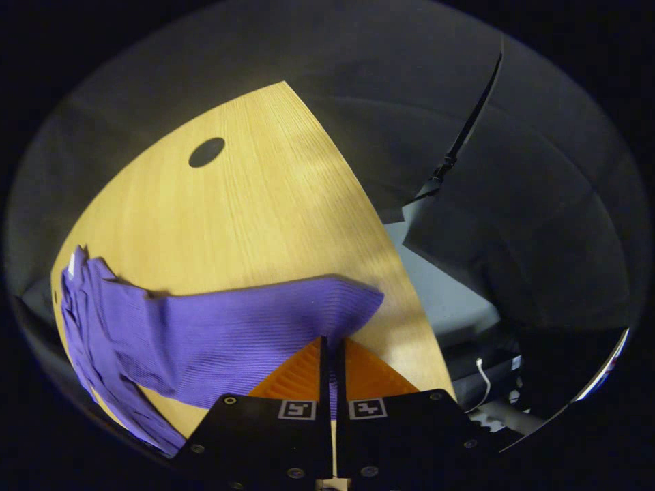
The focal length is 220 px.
the point at 286,405 range from camera - 6.3 cm
the point at 424,401 range from camera - 5.9 cm
the point at 284,351 range from camera - 14.2 cm
the point at 317,348 range from camera - 12.6 cm
the point at 261,114 range from camera - 23.3 cm
the point at 211,366 range from camera - 14.2 cm
